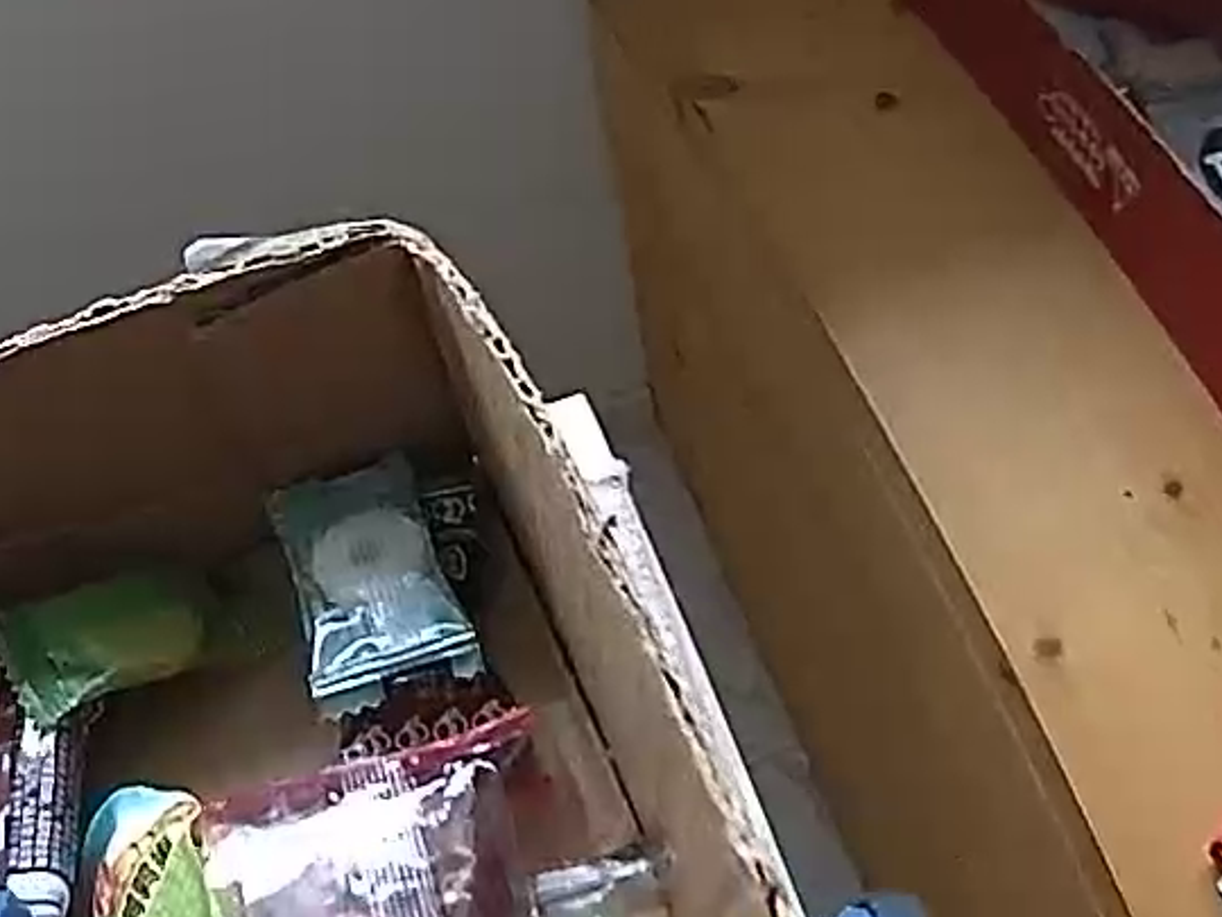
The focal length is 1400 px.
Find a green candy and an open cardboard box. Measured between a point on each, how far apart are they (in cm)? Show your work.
Green candy: at (105, 637), depth ≈ 22.5 cm
Open cardboard box: at (591, 569), depth ≈ 17.1 cm
Difference in the image plane ≈ 7.3 cm
Depth difference = 22.5 - 17.1 = 5.4 cm
Straight-line distance = sqrt(difference in the image plane^2 + depth difference^2) = sqrt(7.3^2 + 5.4^2) = 9.1 cm
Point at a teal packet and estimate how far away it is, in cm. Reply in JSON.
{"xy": [376, 569], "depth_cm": 22.0}
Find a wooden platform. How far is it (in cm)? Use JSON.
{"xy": [1089, 524], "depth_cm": 47.9}
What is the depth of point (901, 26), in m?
0.617
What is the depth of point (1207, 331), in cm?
47.1
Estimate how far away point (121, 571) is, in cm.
23.7
